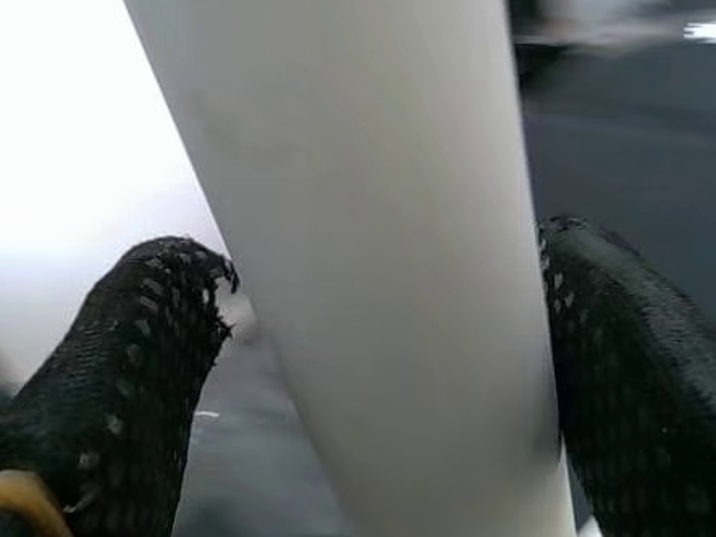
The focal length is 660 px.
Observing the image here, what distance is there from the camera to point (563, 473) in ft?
0.281

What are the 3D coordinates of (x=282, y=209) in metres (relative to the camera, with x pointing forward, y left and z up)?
(0.061, 0.007, 0.006)

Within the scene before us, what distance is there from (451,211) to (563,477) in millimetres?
44

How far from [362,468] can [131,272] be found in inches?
1.44

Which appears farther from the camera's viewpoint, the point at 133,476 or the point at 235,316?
the point at 235,316

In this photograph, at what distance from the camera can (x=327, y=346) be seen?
0.070 m

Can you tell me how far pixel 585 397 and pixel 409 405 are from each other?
0.021m

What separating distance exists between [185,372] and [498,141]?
44mm

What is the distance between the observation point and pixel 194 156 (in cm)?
6.4

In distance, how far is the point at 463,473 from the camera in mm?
75

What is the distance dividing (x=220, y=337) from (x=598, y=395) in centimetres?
4.8

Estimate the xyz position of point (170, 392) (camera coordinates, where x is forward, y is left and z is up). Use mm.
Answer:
(72, 21, -14)

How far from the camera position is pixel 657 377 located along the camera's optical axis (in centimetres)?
6.6

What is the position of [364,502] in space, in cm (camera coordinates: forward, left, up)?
(8.1, -0.1, -2.9)

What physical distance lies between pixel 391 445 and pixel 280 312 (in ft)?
0.066

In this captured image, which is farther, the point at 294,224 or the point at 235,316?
the point at 235,316

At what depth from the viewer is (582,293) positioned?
78mm

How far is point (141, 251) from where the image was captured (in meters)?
0.085

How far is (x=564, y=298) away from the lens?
0.081m

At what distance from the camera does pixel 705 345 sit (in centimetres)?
6.5
